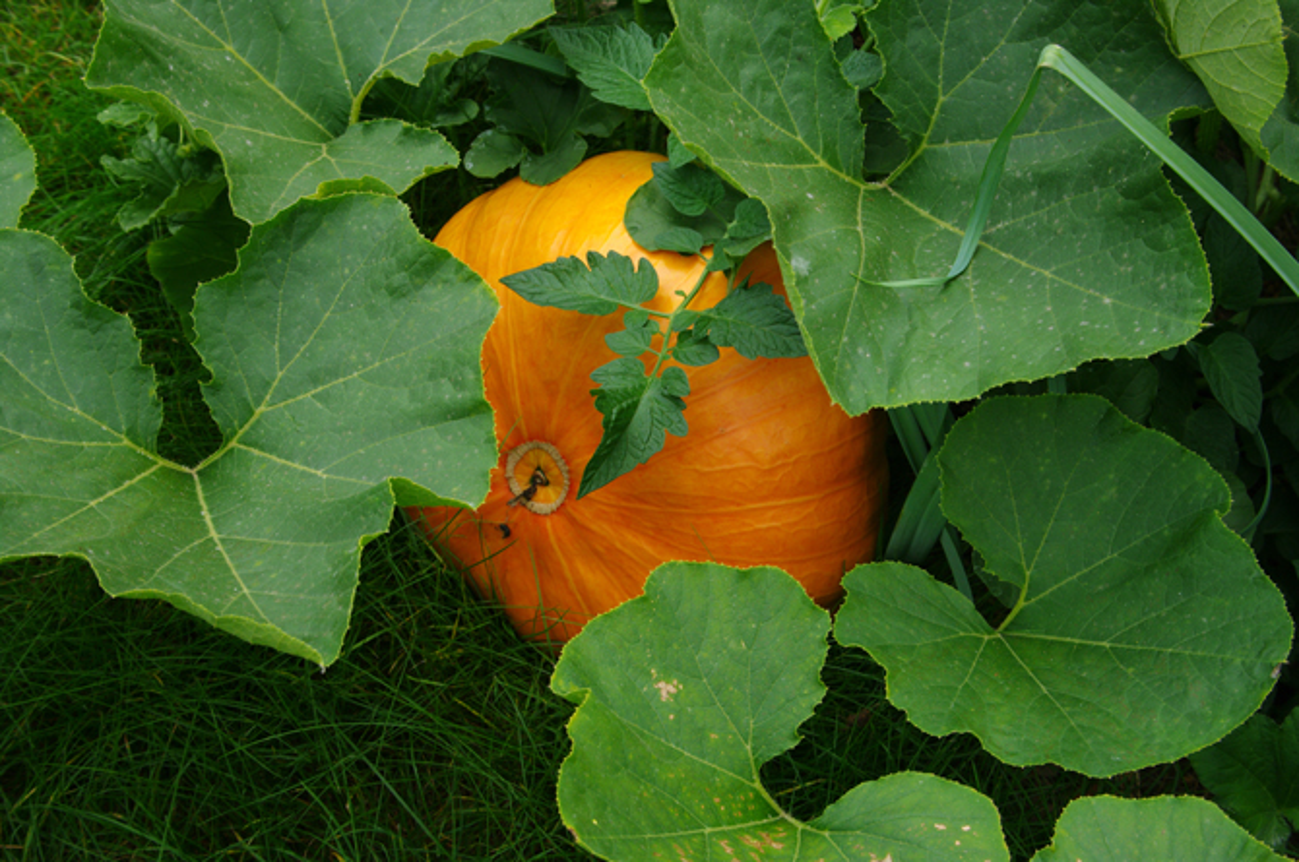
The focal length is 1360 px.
From the viewpoint of this photo, the orange pumpkin at (695, 483) is 82.4 cm away.
The point at (1222, 547) sits 77.5 cm from the camera.
The segment joining the point at (968, 690) and the orange pumpkin at (695, 483) has a length of 19.9 cm.
Ranking the point at (508, 494) and the point at (1042, 190) by depth, the farther comes out as the point at (508, 494).
The point at (968, 690) is at a depth of 76.8 cm.
A straight line from the point at (1042, 190) to the point at (1222, 547) would be 23.2 cm long.
